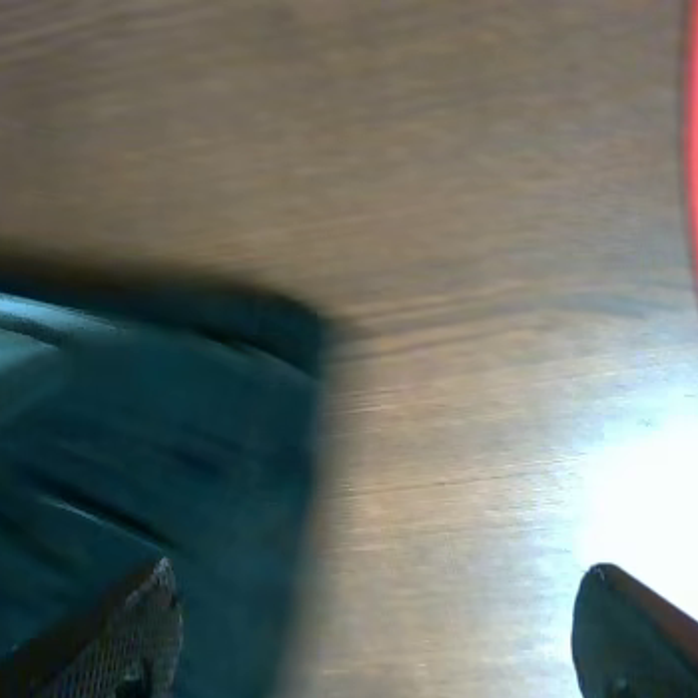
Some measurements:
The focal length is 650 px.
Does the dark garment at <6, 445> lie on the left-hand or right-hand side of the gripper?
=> Left
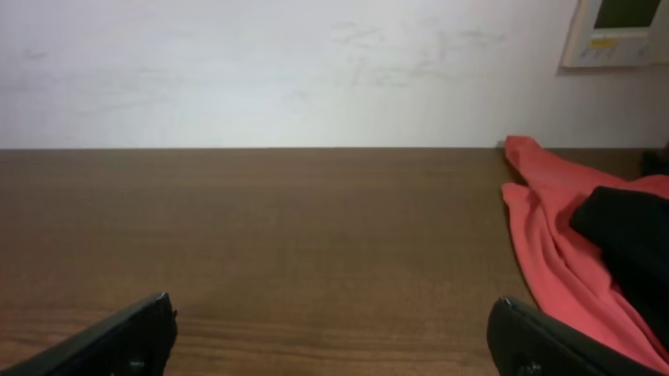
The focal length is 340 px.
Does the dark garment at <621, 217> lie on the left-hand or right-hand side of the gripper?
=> Right
